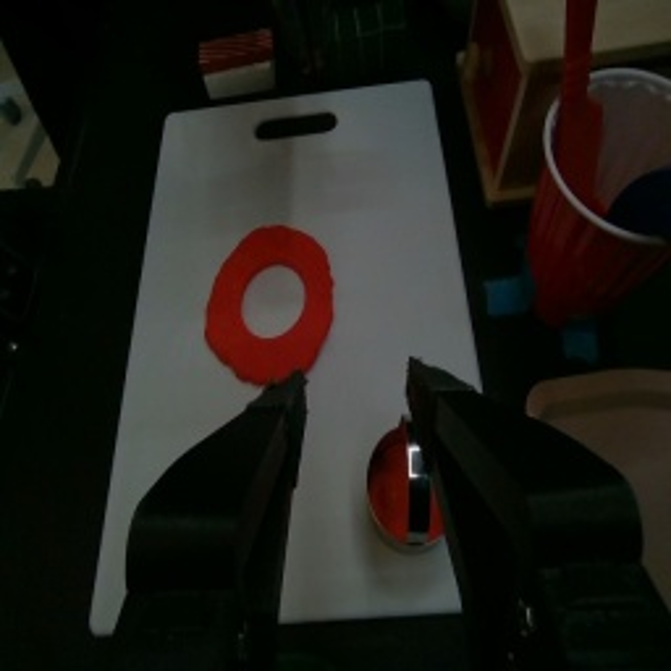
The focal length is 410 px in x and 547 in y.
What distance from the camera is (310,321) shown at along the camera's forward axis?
0.338m

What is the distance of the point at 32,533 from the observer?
0.298m

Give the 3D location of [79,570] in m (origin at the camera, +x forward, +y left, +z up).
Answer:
(0.285, 0.180, -0.124)

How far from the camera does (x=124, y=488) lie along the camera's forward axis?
0.302 m

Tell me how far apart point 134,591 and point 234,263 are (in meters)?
0.316

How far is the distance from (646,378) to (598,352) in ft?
0.114

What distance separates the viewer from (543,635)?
0.068 m

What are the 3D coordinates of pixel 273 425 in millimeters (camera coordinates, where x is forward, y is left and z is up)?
(101, 16, -17)

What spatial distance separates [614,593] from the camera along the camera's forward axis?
0.068 meters

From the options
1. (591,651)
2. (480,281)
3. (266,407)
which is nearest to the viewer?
(591,651)

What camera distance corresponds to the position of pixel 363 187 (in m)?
0.394

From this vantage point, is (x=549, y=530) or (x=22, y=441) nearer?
(x=549, y=530)

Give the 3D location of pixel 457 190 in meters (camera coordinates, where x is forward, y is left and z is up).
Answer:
(0.390, -0.114, 0.102)

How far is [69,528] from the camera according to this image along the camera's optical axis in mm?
297

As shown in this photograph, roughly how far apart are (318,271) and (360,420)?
4.26 inches

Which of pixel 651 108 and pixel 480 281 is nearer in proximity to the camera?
pixel 651 108

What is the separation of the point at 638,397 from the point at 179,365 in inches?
13.48

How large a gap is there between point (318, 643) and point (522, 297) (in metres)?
0.247

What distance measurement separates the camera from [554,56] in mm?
282

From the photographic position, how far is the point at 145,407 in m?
0.326

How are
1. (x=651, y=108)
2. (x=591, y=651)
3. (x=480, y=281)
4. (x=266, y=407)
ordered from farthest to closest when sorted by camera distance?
(x=480, y=281) → (x=651, y=108) → (x=266, y=407) → (x=591, y=651)

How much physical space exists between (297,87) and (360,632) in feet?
1.345

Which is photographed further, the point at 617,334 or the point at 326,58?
the point at 326,58
